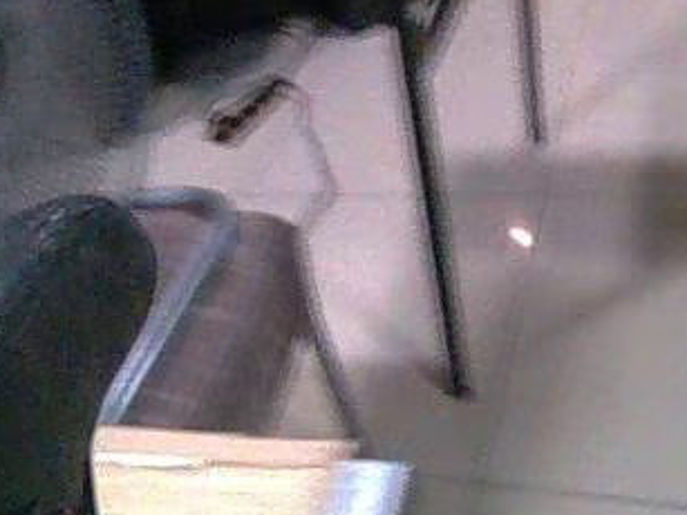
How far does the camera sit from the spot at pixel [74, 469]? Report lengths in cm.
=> Looks like 8.4 centimeters.
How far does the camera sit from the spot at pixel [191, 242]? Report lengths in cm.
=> Looks like 81.8 centimeters.
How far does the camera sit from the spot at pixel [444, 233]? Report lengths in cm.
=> Looks like 94.2 centimeters.
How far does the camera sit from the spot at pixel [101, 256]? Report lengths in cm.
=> Looks like 8.6 centimeters.
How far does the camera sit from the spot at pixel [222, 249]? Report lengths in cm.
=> Looks like 80.4 centimeters.
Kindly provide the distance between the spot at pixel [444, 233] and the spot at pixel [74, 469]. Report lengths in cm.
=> The distance is about 86.8 centimeters.
